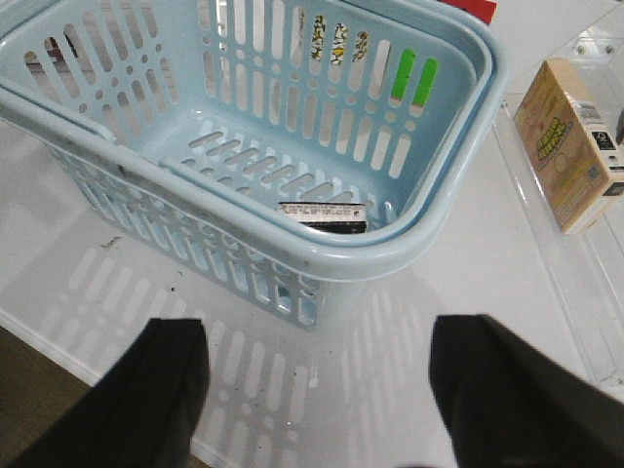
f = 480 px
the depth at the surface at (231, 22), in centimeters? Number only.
42.2
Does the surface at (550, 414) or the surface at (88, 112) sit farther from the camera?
surface at (88, 112)
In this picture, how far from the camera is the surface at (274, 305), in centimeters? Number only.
37.6
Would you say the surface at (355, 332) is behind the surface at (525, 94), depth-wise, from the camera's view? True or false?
False
